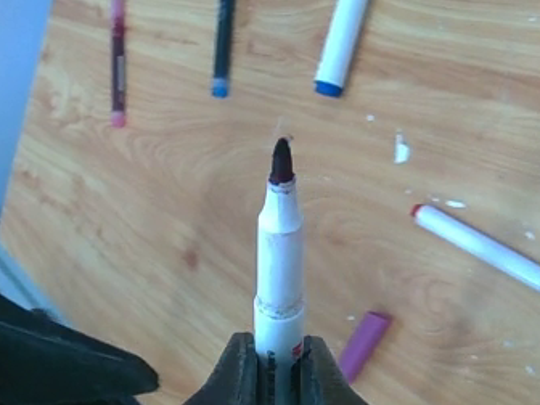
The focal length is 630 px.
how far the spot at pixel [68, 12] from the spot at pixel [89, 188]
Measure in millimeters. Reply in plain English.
That's roughly 191 millimeters.

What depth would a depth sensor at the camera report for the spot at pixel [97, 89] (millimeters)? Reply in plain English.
The depth is 555 millimeters.

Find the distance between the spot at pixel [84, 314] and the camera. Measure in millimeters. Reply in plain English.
Depth: 520 millimeters.

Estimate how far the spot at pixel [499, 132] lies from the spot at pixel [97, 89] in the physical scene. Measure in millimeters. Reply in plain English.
Close to 382 millimeters.

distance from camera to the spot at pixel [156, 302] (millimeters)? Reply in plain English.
The spot at pixel [156, 302] sits about 443 millimeters away.

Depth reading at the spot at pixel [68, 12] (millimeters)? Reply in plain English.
About 621 millimeters from the camera.

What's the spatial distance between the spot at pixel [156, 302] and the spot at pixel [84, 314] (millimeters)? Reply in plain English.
Best guess: 109 millimeters.

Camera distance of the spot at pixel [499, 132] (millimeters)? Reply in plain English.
271 millimeters or so.

